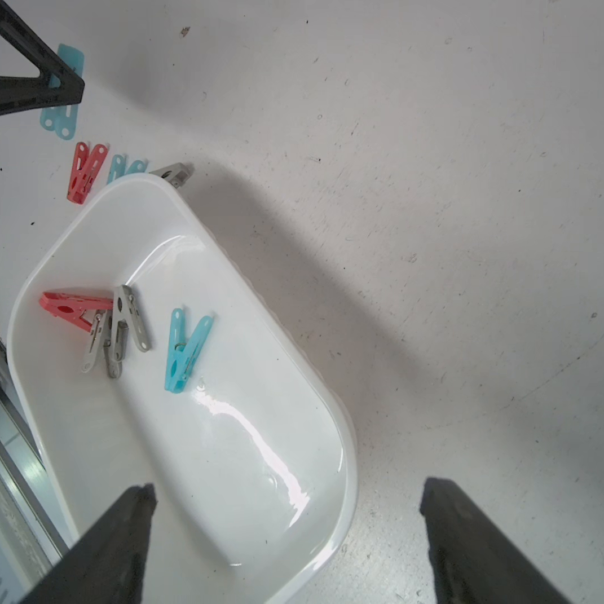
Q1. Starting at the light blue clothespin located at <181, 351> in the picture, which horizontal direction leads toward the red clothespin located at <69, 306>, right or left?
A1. left

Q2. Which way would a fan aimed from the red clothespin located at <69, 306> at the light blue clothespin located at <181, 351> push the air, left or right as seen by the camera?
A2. right

